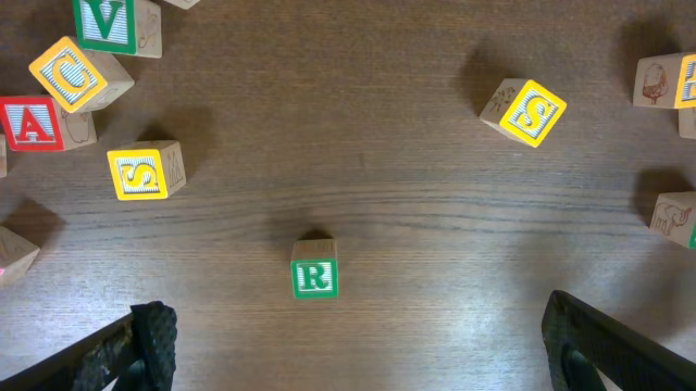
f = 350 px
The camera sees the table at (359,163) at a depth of 244 mm.
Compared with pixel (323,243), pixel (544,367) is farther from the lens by 57 mm.
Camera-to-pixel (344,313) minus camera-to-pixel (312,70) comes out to 59 mm.
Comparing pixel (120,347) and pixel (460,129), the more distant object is pixel (460,129).
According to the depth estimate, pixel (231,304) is 275 mm from the camera.
